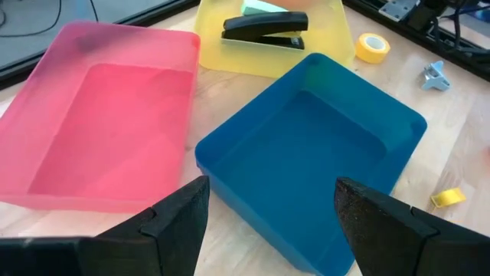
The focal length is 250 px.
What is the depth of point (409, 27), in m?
0.543
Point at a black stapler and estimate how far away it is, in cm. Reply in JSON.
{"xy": [249, 27], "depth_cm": 42.5}
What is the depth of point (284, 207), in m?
0.307
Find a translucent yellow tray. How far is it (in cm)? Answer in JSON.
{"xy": [247, 57], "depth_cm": 39.2}
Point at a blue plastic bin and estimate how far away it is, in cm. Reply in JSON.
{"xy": [322, 129], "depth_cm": 37.9}
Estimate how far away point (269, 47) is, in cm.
37.1
